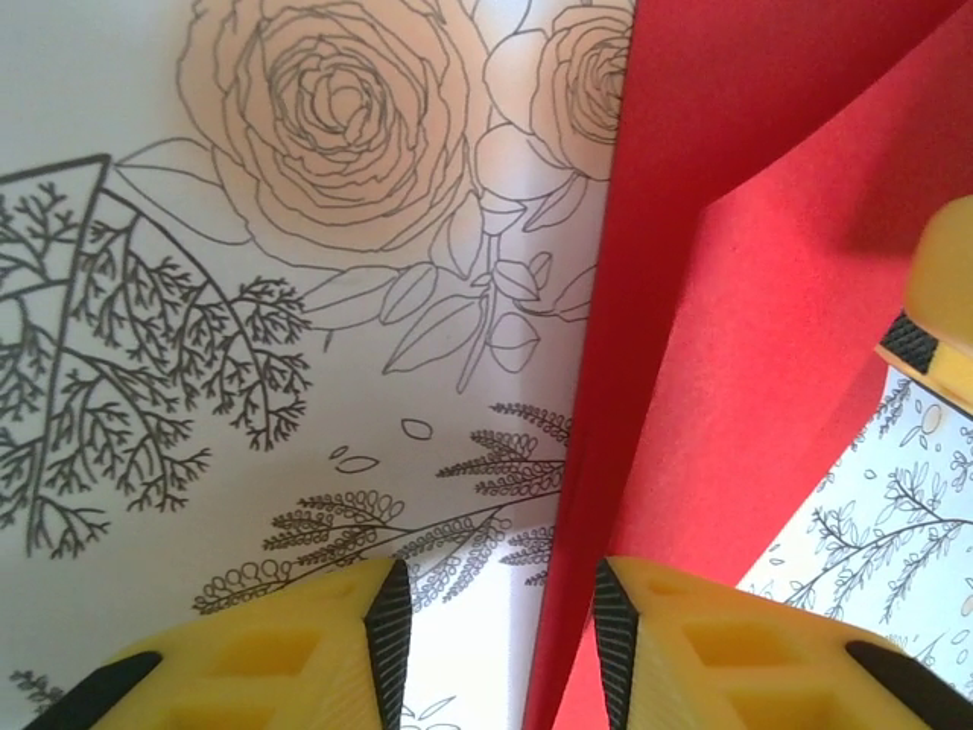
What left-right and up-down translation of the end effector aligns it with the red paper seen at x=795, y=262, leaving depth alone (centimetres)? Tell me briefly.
The offset is 5.4 cm right and 4.1 cm up.
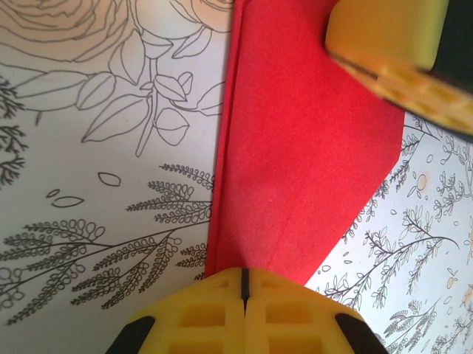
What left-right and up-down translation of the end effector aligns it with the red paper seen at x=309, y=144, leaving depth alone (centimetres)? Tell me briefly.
The offset is 2.3 cm right and 3.8 cm up.
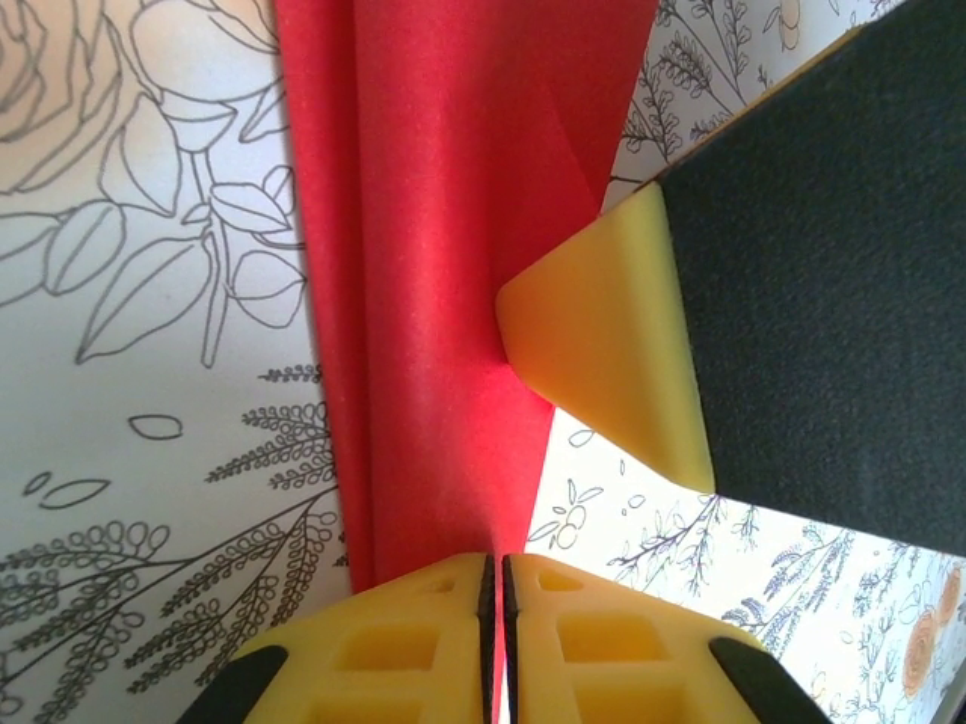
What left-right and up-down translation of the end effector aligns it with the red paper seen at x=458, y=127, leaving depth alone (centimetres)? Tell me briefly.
The offset is 0.6 cm left and 6.6 cm up.
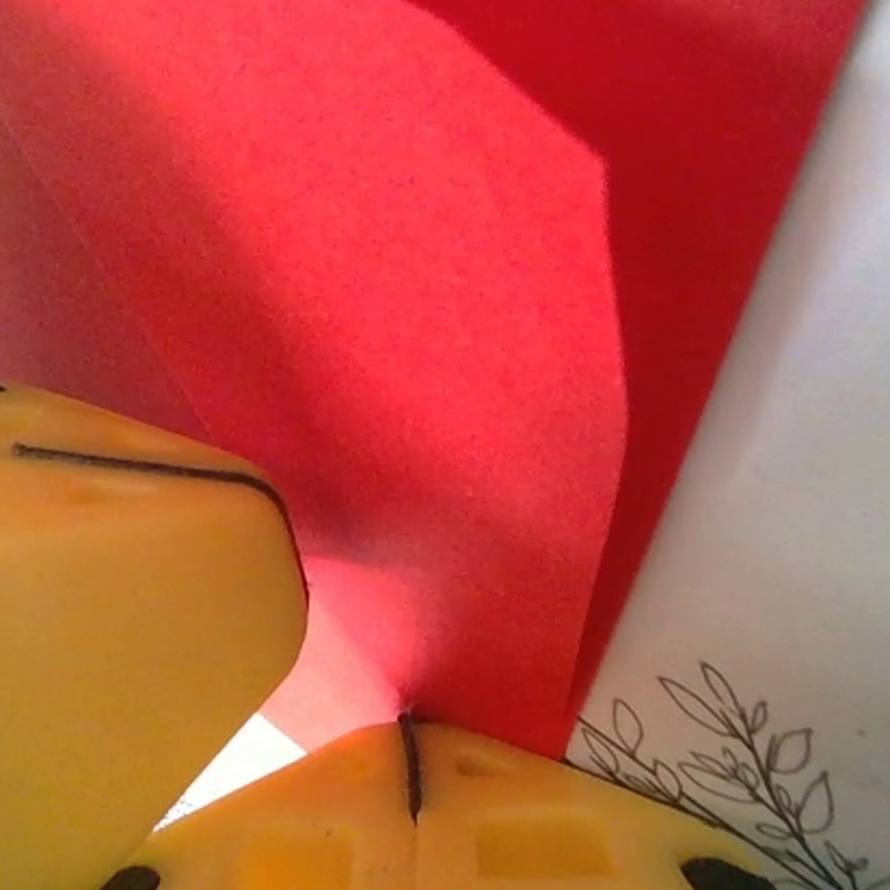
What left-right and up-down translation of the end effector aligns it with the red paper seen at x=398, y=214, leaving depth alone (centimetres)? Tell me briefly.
The offset is 0.2 cm left and 6.0 cm up.
